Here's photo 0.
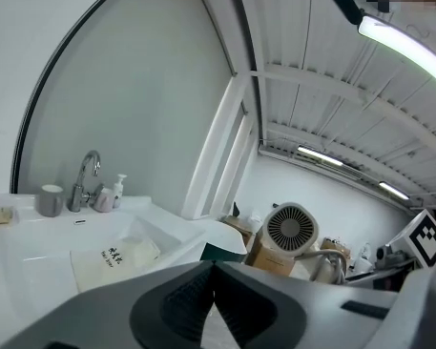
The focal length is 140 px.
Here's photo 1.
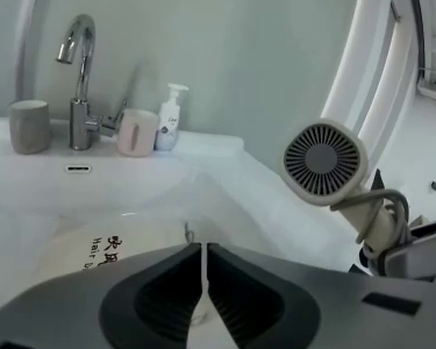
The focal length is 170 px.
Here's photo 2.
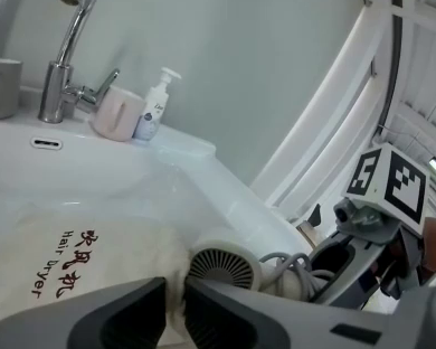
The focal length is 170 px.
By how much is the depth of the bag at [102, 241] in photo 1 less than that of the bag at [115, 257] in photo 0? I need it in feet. 0.4 feet.
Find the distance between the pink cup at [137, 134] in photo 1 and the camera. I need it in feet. About 1.1 feet.
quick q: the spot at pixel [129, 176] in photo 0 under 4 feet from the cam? Yes.
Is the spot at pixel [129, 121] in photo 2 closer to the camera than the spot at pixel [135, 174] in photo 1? Yes.
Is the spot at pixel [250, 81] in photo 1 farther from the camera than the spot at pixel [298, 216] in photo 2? No.
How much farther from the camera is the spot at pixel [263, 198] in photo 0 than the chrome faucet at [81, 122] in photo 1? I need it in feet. 14.1 feet.
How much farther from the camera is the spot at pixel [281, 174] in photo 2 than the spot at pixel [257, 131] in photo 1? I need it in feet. 1.6 feet.
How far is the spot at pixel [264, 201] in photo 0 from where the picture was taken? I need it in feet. About 14.9 feet.
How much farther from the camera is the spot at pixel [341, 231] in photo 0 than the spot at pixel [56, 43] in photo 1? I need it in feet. 11.4 feet.
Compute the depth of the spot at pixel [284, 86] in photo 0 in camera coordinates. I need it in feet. About 7.3 feet.
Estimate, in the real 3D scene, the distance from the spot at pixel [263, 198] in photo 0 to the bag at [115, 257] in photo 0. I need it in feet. About 15.1 feet.
